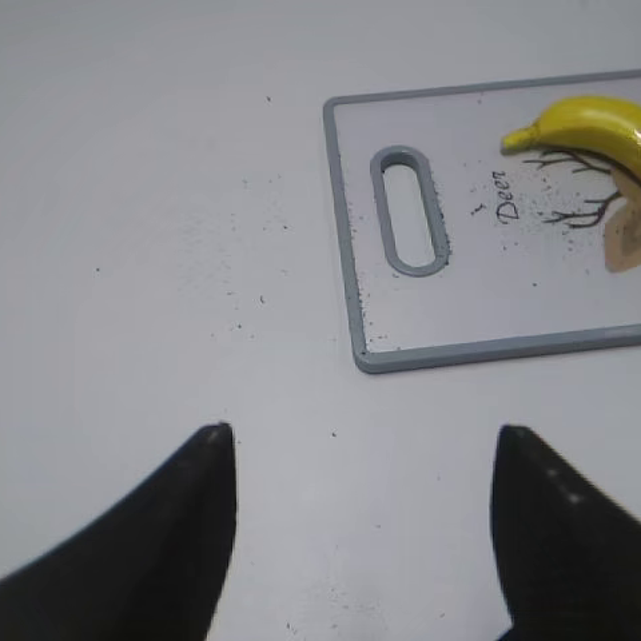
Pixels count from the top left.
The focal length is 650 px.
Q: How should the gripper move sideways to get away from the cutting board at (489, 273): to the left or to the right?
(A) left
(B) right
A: A
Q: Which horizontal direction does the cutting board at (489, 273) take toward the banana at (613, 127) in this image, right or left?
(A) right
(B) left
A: A
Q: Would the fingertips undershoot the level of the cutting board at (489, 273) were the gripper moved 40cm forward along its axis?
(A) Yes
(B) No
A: B
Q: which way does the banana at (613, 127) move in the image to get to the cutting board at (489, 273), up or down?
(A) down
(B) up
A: A
